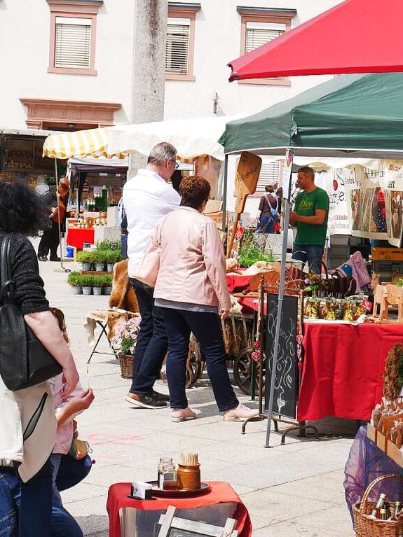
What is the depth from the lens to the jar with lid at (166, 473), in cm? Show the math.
Edges: (167, 457), (167, 490)
True span across the line of sight ~ 14.7 cm
Span in pixels = 490 - 457 = 33 px
Focal length ~ 930 px
Distance = focal length * true span / span in pixels = 930 * 14.7 / 33 = 414.3 cm
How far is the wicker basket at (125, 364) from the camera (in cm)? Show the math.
Edges: (125, 354), (125, 379)
True span across the line of sight ~ 24.3 cm
Span in pixels = 379 - 354 = 25 px
Distance = focal length * true span / span in pixels = 930 * 24.3 / 25 = 904.0 cm
